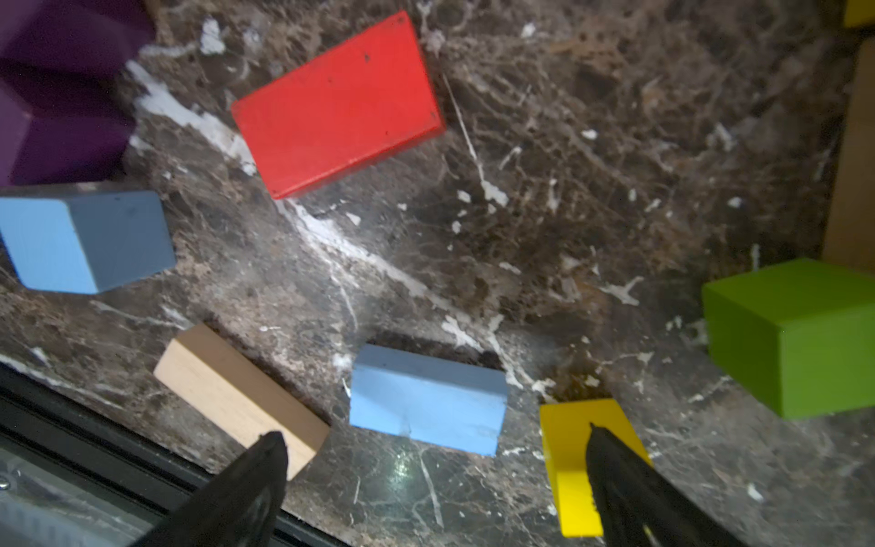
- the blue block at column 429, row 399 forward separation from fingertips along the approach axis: 0.9in
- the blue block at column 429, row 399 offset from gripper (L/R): left by 0.1in
